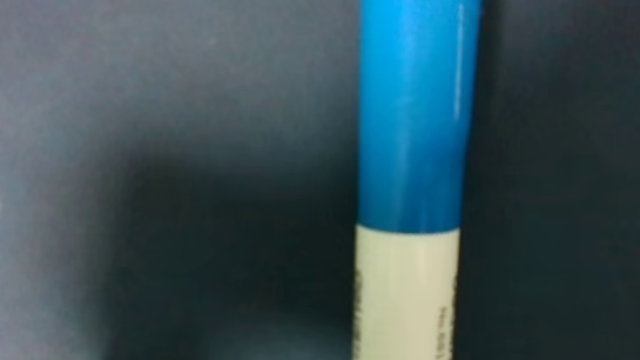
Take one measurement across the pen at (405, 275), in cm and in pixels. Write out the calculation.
Real span: about 1.6 cm
Endpoints: (355, 274), (457, 277)
Apparent span = sqrt((457 - 355)^2 + (277 - 274)^2) = 102 px
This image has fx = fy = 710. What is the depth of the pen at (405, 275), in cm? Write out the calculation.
Depth = focal length * real span / apparent span = 710 * 1.6 / 102 = 11.1 cm
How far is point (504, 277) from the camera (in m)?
0.12
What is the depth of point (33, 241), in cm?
12.0
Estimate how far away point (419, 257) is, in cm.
10.3
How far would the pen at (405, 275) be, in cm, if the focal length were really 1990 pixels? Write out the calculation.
Depth = focal length * real span / apparent span = 1990 * 1.6 / 102 = 31.2 cm
